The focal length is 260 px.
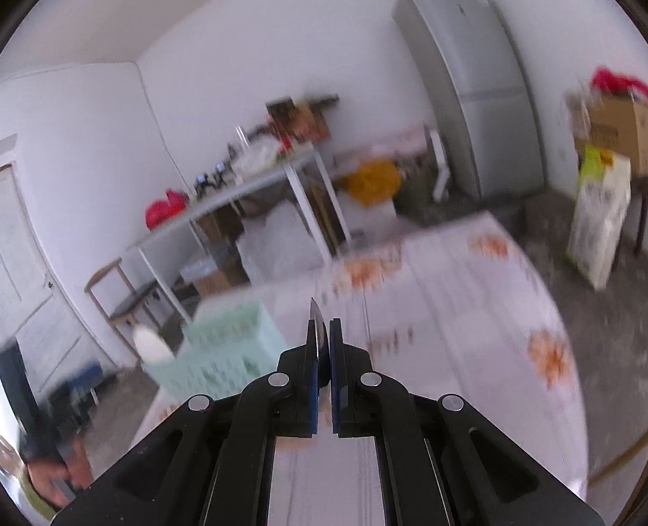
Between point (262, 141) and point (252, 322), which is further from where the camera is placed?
point (262, 141)

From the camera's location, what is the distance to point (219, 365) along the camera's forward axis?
0.248 meters

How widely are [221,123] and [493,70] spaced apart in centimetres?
225.4

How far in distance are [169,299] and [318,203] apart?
123.6cm

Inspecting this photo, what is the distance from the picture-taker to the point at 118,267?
1.540 metres

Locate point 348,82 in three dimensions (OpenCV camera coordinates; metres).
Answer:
(0.192, -1.458, 1.730)

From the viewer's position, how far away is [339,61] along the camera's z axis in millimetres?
1643

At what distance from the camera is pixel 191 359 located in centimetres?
24.1

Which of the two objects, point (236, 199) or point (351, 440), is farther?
point (236, 199)

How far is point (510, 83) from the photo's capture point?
1.034 meters

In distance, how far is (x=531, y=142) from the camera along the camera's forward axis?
3.914 feet

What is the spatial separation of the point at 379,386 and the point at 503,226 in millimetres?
1348

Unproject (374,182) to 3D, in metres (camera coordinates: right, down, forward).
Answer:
(0.326, -0.526, 1.629)

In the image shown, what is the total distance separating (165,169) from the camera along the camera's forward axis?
7.312 feet

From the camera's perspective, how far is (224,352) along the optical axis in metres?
0.238

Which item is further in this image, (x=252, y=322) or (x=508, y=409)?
(x=252, y=322)

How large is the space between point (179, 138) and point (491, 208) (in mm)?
2766
